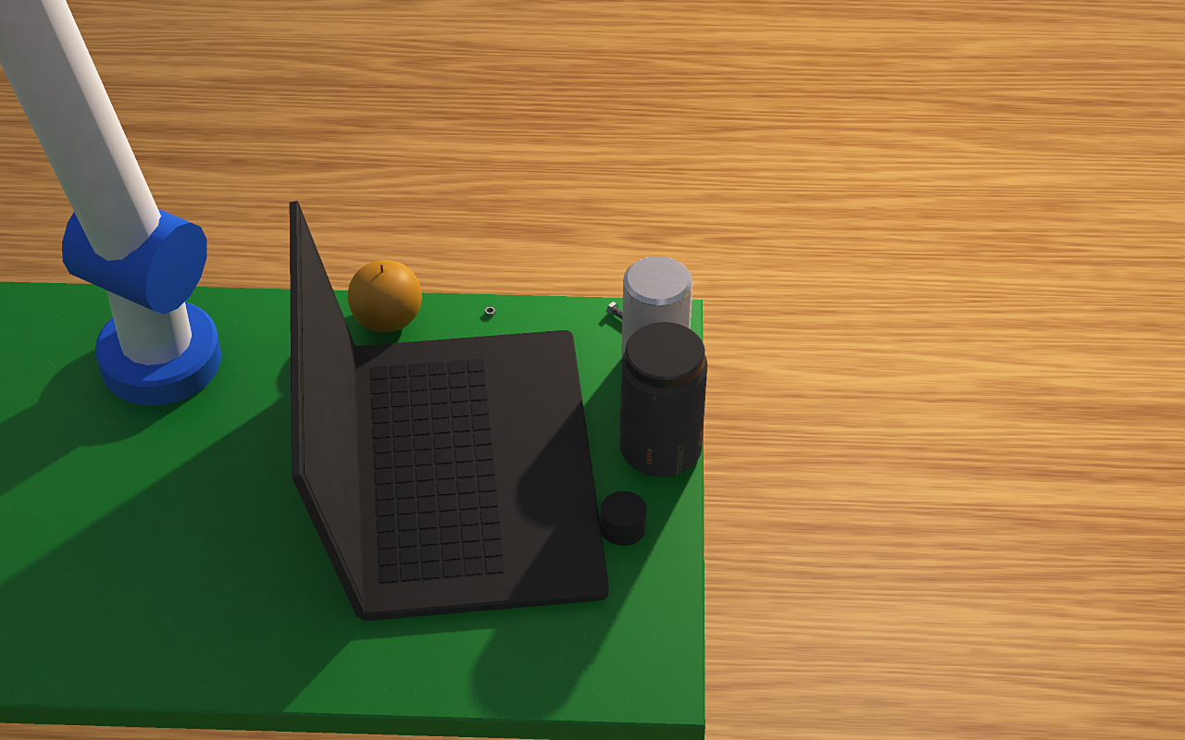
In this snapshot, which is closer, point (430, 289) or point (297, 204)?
point (297, 204)

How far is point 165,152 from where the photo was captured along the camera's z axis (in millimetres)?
3326

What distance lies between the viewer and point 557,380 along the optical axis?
6.326 feet

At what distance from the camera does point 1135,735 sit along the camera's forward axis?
2555 millimetres

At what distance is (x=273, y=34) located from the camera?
3544 millimetres

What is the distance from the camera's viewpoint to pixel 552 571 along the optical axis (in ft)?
5.811

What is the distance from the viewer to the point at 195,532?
1.815 m

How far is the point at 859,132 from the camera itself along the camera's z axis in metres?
3.365

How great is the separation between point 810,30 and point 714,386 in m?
0.893

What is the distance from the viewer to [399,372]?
6.344 ft

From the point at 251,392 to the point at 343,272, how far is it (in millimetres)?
1214

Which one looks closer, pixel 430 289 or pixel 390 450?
pixel 390 450

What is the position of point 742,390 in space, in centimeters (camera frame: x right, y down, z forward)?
(22.5, 3.1, 296.2)

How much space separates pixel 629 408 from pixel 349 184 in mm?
1568

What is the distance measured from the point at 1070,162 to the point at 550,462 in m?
1.740

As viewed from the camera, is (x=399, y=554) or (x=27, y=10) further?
(x=399, y=554)

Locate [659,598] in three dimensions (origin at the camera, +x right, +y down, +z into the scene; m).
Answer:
(0.060, 0.204, 1.766)
